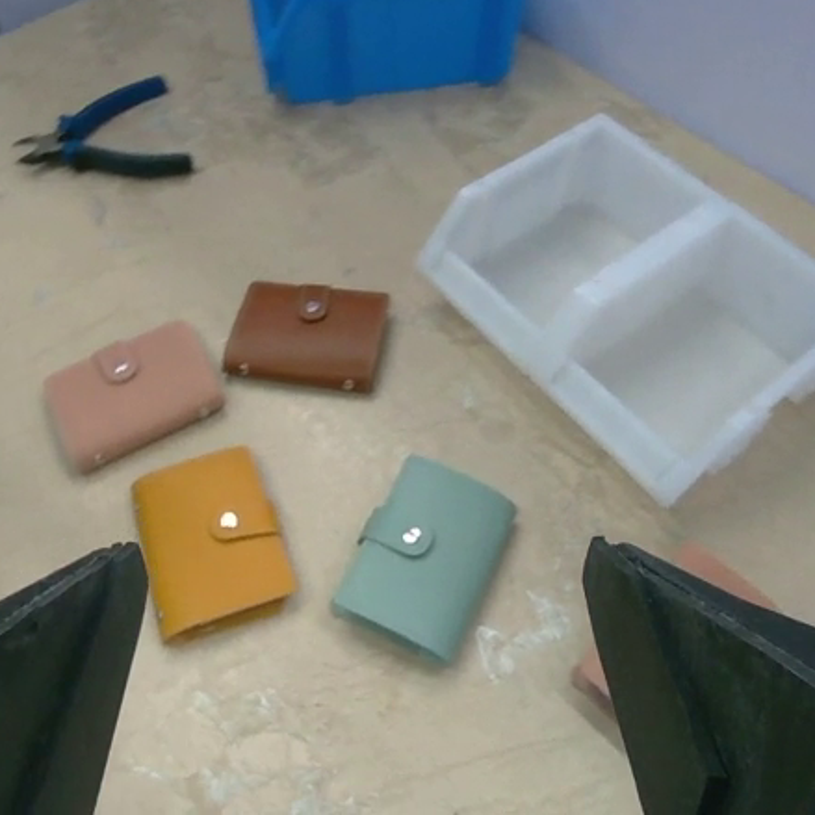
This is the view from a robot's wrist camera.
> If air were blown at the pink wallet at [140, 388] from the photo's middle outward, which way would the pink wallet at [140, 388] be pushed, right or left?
left
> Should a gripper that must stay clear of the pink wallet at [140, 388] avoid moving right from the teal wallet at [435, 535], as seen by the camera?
no
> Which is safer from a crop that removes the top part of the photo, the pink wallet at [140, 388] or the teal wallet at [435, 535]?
the teal wallet
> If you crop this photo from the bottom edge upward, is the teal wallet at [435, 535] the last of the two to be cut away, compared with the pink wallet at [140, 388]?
no
